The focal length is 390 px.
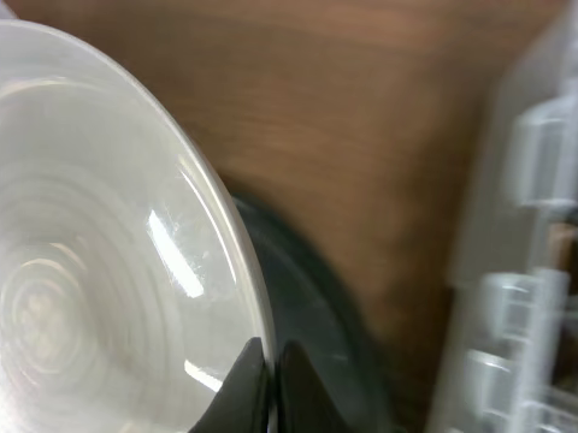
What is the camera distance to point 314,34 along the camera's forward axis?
327 millimetres

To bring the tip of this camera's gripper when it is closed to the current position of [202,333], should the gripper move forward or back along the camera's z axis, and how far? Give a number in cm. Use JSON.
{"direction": "forward", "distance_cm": 4.4}

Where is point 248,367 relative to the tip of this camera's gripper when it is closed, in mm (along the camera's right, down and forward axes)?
(-2, -5, -19)

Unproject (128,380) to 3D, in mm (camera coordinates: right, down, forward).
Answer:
(-62, 64, 148)

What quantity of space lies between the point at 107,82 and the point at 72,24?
296 millimetres

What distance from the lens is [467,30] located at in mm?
317

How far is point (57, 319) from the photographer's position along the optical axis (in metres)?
0.150

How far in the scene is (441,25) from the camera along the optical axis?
320 mm

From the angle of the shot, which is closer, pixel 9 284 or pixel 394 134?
pixel 9 284

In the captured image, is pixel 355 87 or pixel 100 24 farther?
pixel 100 24

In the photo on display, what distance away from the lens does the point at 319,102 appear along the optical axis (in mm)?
312

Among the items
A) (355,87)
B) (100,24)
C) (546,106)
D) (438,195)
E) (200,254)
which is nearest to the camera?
(200,254)

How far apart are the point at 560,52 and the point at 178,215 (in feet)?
0.739

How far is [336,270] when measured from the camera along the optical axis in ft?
0.914

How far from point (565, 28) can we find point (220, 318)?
0.243 m

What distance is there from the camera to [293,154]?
0.994 ft

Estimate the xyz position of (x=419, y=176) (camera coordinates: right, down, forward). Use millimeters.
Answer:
(95, -29, 291)

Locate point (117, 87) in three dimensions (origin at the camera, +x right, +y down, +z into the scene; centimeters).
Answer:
(-5.8, -4.4, 12.9)

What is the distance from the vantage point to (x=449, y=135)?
29.7cm

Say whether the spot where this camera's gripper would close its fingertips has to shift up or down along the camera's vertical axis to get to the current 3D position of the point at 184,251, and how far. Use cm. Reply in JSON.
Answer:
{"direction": "up", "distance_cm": 2.2}

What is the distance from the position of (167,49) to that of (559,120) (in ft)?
0.964

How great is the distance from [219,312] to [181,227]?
1.27 inches

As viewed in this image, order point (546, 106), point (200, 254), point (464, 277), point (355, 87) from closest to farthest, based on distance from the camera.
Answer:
point (200, 254) < point (546, 106) < point (464, 277) < point (355, 87)

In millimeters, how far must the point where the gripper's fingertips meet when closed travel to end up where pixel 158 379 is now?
73

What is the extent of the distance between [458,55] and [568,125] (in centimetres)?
15.0

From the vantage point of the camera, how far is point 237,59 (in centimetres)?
32.8
